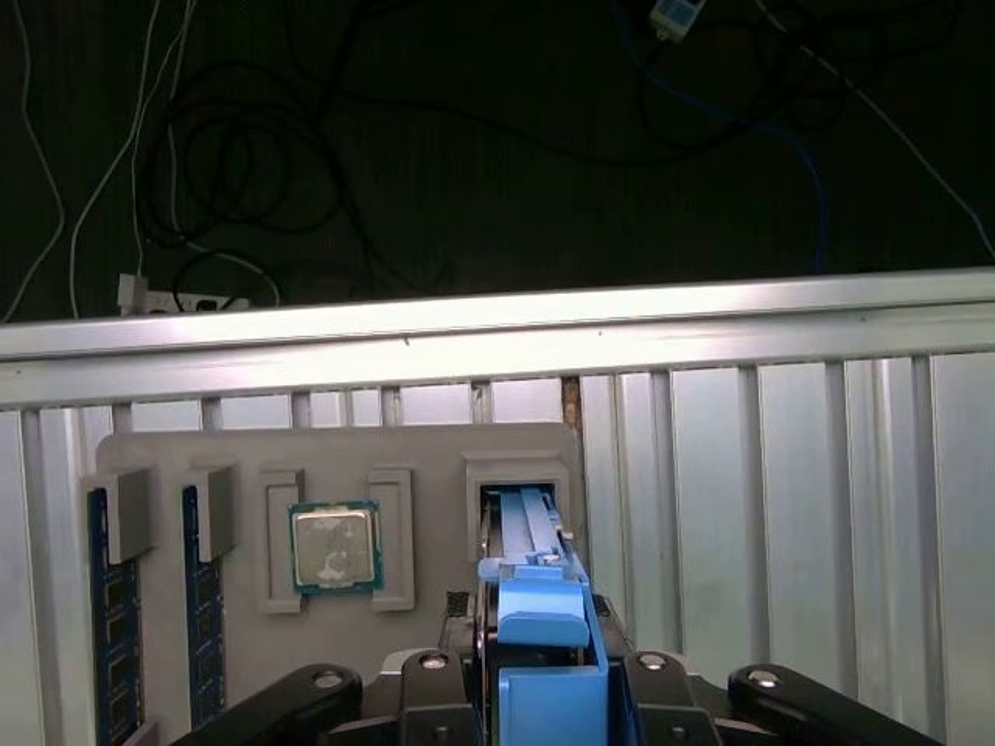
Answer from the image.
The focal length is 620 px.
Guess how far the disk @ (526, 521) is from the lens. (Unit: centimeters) 19.4 centimeters
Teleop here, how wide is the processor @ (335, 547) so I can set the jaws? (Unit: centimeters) 3.6 centimeters
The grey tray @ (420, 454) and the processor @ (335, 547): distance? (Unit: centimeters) 5.2 centimeters
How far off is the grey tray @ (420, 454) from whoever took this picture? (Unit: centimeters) 26.5 centimeters
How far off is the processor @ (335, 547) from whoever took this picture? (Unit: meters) 0.252 meters
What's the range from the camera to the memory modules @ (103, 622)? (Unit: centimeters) 24.1 centimeters
